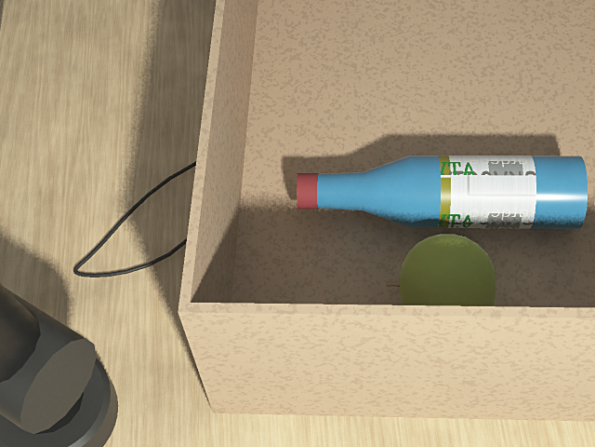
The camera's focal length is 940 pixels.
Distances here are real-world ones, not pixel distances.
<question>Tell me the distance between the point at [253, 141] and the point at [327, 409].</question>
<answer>Looks like 26.9 cm.</answer>
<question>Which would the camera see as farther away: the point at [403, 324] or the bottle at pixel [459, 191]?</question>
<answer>The bottle at pixel [459, 191], I'd say.</answer>
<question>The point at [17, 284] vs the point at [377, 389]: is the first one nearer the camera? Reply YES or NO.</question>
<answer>NO</answer>
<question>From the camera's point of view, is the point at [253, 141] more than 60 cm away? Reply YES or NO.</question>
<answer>YES</answer>
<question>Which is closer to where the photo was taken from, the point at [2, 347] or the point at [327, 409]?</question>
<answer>The point at [2, 347] is closer to the camera.</answer>
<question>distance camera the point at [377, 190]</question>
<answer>Roughly 76.1 cm.</answer>
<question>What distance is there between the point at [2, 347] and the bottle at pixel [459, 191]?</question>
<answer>I get 37.1 cm.</answer>
